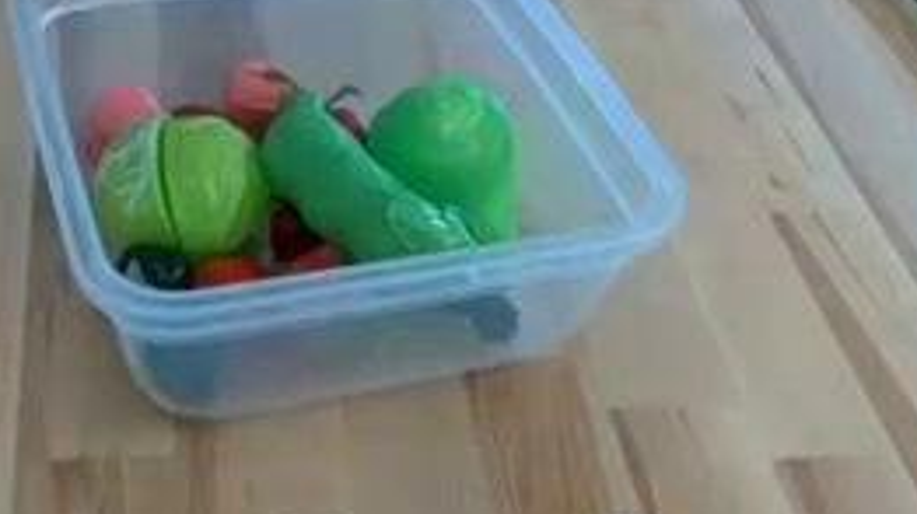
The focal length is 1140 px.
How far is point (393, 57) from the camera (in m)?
0.43
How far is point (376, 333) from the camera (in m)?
0.32
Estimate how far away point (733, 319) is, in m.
0.38
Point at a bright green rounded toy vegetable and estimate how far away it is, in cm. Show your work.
Position in the image: (358, 204)
Opposite edges: (326, 236), (384, 170)
Size in the image = √((384 − 326)² + (236 − 170)²) = 88 px
Physical size ≈ 2.6 cm
Depth = focal length × physical size ÷ size in the image = 1140 × 2.6 ÷ 88 = 33.7 cm
